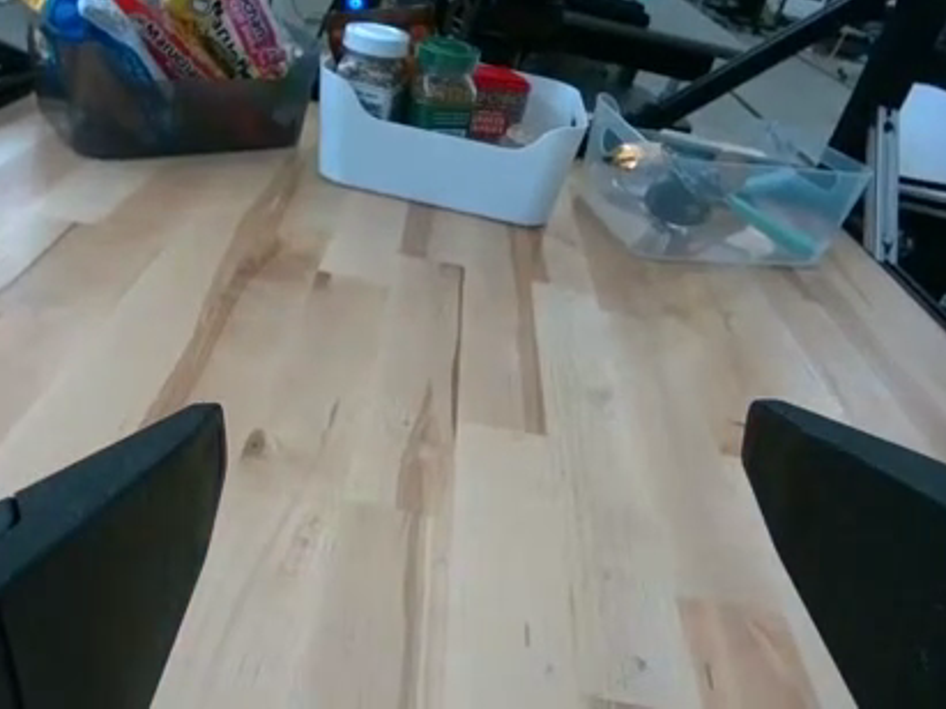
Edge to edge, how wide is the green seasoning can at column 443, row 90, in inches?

1.7 inches

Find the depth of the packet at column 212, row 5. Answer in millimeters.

535 millimeters

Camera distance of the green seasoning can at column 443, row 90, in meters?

0.522 meters

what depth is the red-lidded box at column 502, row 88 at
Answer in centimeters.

57.6 centimeters

